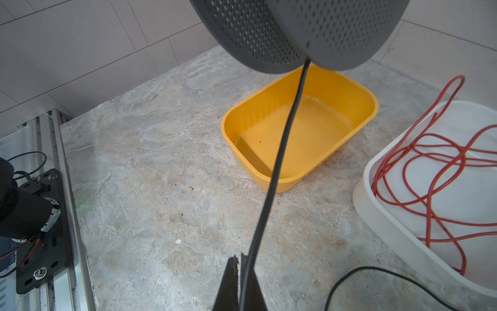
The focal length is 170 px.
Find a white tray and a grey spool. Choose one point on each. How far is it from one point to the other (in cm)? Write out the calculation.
White tray: pixel (399, 234), depth ~ 19.5 cm
Grey spool: pixel (335, 26), depth ~ 10.1 cm
Difference across the image ~ 19.2 cm
Depth difference = 19.5 - 10.1 = 9.4 cm
Distance = sqrt(difference across the image**2 + depth difference**2) = sqrt(19.2**2 + 9.4**2) = 21.4 cm
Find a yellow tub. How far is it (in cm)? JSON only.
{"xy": [339, 106], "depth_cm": 34.2}
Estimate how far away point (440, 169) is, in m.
0.281
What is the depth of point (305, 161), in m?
0.308
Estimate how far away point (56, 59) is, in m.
0.404
